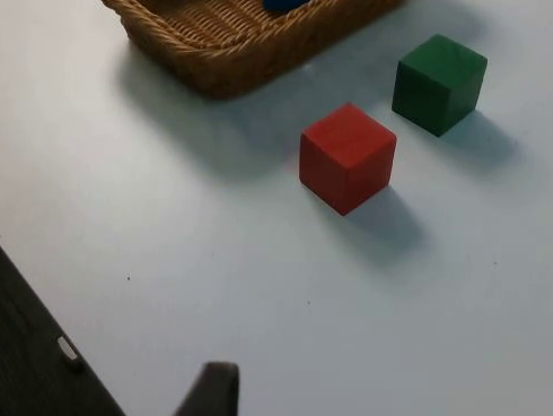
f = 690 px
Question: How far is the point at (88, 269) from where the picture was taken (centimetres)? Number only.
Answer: 46.9

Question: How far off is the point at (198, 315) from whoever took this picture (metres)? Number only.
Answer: 0.444

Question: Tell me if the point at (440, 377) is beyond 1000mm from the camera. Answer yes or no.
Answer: no

